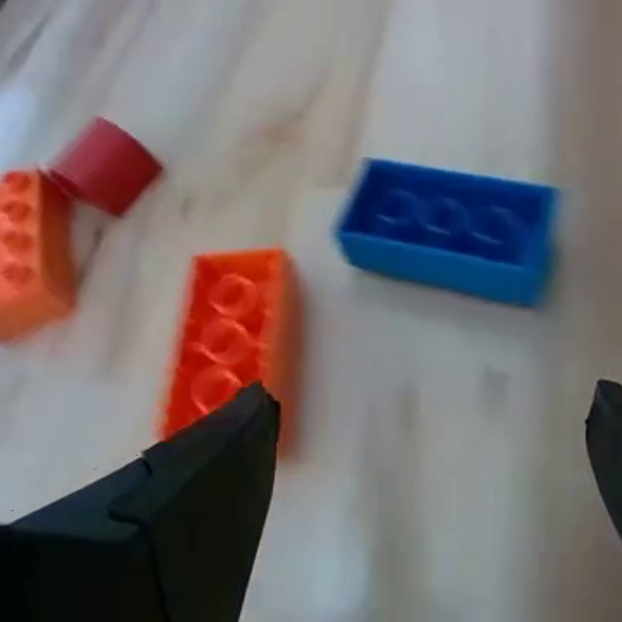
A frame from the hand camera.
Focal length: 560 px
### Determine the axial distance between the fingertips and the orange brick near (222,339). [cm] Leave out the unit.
6.0

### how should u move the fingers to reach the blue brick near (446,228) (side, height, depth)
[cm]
right 1.1; up 2.1; forward 7.6

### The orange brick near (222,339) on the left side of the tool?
yes

